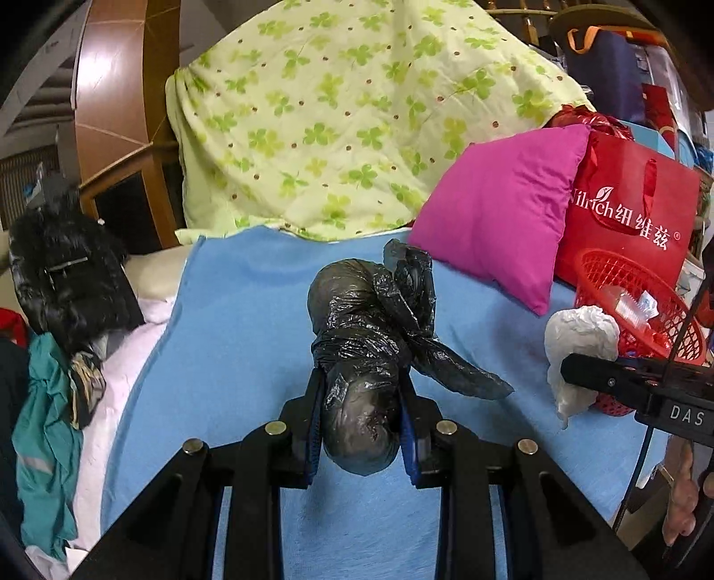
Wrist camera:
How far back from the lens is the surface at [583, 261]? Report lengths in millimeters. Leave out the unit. 262
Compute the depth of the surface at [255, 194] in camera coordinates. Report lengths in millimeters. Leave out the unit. 793
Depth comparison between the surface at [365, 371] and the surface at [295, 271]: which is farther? surface at [295, 271]
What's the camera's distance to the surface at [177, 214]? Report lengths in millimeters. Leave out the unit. 827
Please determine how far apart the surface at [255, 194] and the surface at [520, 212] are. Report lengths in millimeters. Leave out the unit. 757
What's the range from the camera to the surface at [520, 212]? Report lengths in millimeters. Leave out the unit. 378
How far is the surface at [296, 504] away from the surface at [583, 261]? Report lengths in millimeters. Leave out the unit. 429
